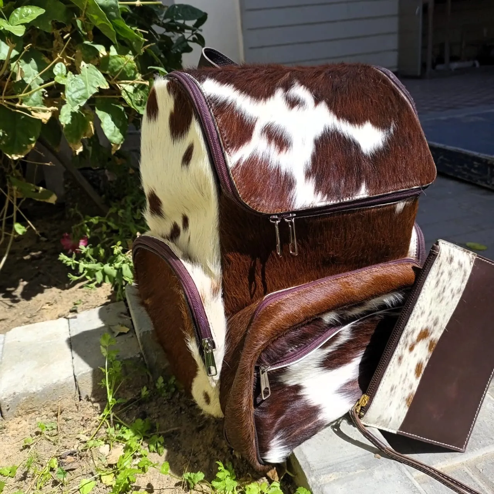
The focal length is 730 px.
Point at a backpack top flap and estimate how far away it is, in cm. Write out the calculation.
Pixel: (310, 135)
Endpoints: (169, 75), (430, 156)
Apparent size = √((430 − 169)² + (156 − 75)²) = 273 px
Physical size ≈ 26.2 cm
Distance from the camera = focal length × physical size / apparent size = 730 × 26.2 / 273 = 70.1 cm
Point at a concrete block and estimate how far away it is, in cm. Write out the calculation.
Pixel: (90, 345)
Endpoints: (80, 396), (113, 303)
Apparent size = √((113 − 80)² + (396 − 303)²) = 99 px
Physical size ≈ 12.5 cm
Distance from the camera = focal length × physical size / apparent size = 730 × 12.5 / 99 = 92.2 cm
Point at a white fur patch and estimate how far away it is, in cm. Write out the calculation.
Pixel: (420, 337)
Endpoints: (379, 427), (460, 251)
Apparent size = √((460 − 379)² + (427 − 251)²) = 194 px
Physical size ≈ 19.5 cm
Distance from the camera = focal length × physical size / apparent size = 730 × 19.5 / 194 = 73.4 cm
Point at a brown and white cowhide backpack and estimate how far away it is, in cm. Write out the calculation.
Pixel: (278, 238)
Endpoints: (261, 469), (290, 69)
Apparent size = √((290 − 261)² + (469 − 69)²) = 401 px
Physical size ≈ 39.2 cm
Distance from the camera = focal length × physical size / apparent size = 730 × 39.2 / 401 = 71.4 cm
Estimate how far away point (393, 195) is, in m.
0.72
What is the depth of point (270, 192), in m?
0.67
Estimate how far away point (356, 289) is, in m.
0.72
